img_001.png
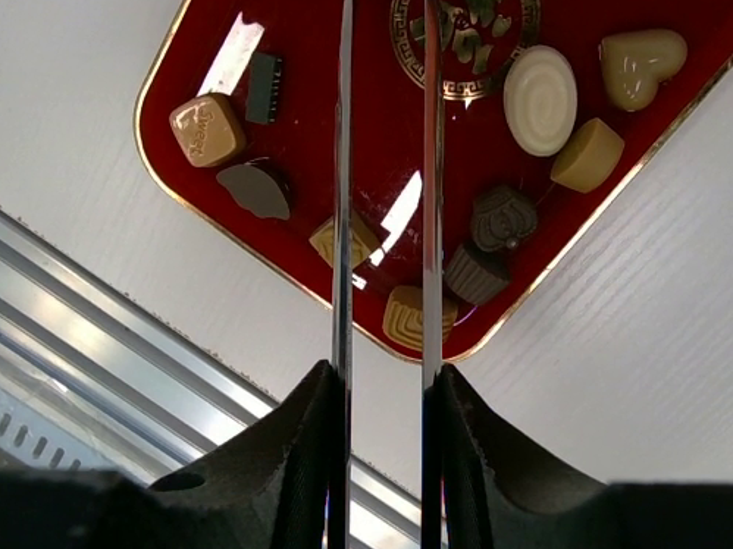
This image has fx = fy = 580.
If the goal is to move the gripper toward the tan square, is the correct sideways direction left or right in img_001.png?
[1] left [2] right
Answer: 1
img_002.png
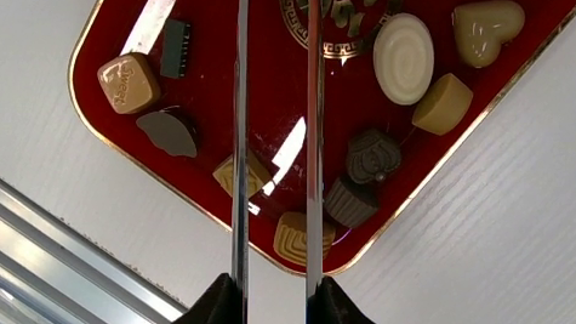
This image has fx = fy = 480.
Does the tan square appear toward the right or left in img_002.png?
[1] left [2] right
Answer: 1
